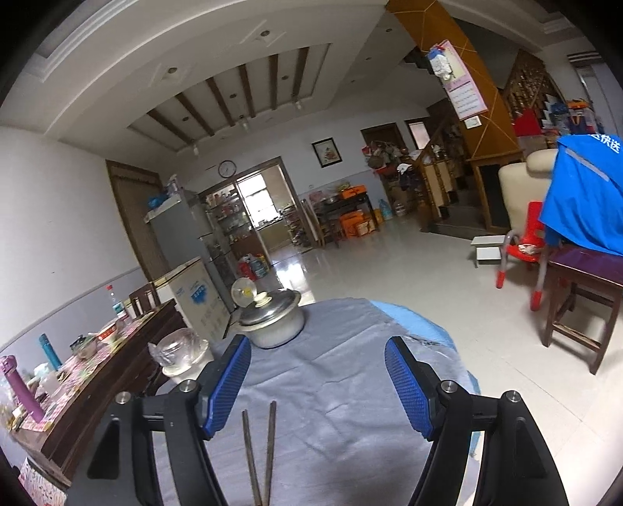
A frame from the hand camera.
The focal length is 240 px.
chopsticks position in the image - (270,455)
